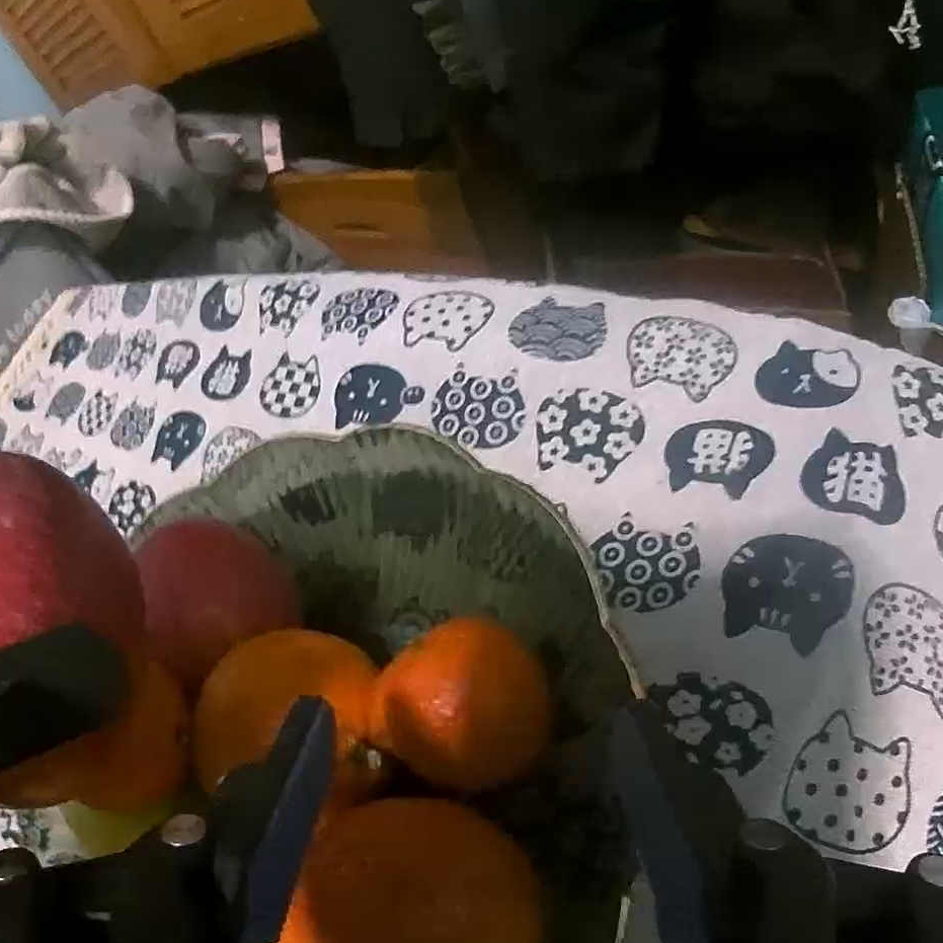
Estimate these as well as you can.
### To guard the orange at pixel <462, 702> against a sideways collision with the smaller red apple at pixel <219, 591>, on which side of the orange at pixel <462, 702> should a bumper go, right or left?
Left.

### If the orange at pixel <462, 702> slides right in the image, does the sideways gap between it and the smaller red apple at pixel <219, 591> get smaller?
No.

